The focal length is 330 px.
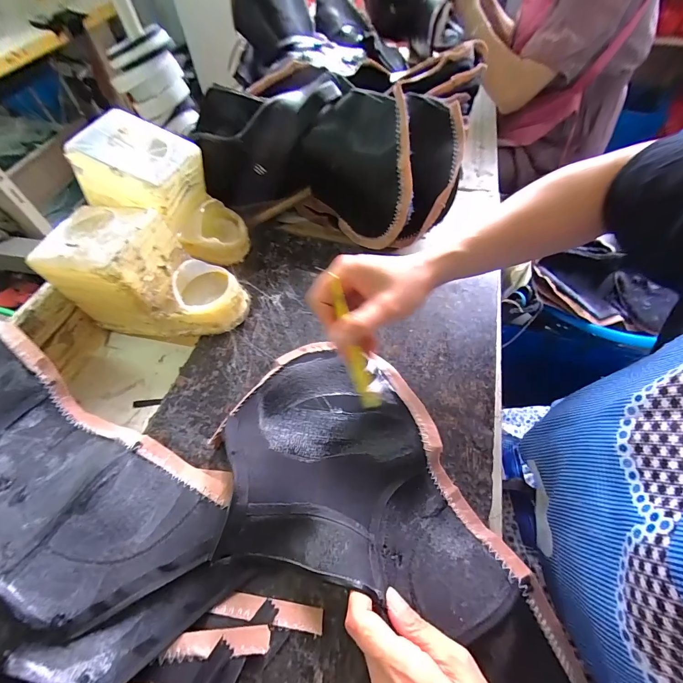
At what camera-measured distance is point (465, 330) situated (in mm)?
415

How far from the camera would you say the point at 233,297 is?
1.288 feet

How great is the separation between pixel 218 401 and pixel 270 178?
335 millimetres

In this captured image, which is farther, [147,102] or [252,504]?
[147,102]

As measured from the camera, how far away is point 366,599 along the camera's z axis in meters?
0.238

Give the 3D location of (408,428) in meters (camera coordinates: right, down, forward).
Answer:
(0.065, 0.084, 0.315)

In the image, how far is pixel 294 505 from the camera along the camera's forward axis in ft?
0.927

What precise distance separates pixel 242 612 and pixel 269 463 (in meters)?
0.114

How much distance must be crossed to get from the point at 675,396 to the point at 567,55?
2.400 ft

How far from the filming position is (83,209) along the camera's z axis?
1.232 feet

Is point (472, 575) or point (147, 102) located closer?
point (472, 575)

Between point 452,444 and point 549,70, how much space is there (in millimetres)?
751

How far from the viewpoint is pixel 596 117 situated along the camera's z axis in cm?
76.3

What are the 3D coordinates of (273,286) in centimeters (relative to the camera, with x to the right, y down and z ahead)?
(-9.5, -7.6, 45.3)

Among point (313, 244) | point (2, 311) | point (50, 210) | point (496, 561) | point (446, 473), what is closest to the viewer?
point (496, 561)

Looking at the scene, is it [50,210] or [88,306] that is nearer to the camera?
[88,306]

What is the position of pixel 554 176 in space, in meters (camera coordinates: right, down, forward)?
(0.209, -0.162, 0.320)

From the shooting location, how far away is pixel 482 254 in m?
0.314

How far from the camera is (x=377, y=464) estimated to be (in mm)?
308

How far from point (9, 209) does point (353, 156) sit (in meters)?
1.482

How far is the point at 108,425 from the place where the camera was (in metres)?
0.329

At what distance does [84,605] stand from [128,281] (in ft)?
0.921

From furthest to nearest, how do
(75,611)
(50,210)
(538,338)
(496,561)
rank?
(50,210) > (538,338) > (496,561) > (75,611)
